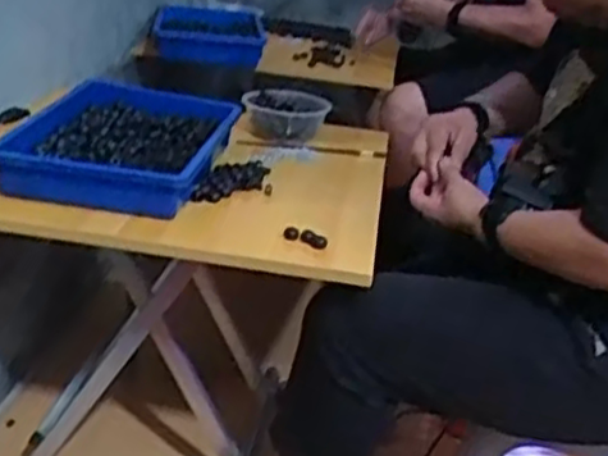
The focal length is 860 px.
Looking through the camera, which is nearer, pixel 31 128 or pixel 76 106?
pixel 31 128

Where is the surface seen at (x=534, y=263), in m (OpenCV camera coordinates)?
(0.268, 0.041, 1.010)

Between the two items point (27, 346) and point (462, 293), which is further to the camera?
point (27, 346)

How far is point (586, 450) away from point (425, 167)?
0.441m

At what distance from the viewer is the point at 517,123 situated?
1313 mm

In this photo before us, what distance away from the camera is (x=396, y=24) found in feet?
6.844

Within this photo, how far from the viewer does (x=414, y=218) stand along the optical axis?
1147 millimetres

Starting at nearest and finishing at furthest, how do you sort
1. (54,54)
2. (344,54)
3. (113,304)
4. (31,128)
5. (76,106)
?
(31,128) < (76,106) < (54,54) < (113,304) < (344,54)

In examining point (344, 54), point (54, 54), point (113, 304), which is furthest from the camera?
point (344, 54)

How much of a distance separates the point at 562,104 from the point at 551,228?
15.9 centimetres

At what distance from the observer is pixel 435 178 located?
1.178 meters

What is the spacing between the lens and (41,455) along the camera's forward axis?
1356 mm

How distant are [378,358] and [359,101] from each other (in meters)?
1.172

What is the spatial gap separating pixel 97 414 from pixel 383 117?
105.2 cm

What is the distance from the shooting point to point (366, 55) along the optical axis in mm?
2048

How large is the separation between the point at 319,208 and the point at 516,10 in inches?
29.81

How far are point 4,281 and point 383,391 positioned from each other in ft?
3.041

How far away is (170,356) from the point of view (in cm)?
126.8

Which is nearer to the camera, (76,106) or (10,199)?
(10,199)

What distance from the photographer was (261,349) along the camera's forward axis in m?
1.573

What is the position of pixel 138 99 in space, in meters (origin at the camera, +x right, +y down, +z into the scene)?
(-0.258, -0.201, 1.347)

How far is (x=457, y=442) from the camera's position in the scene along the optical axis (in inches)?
60.47

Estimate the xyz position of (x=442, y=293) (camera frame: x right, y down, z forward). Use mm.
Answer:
(170, 81, 1063)
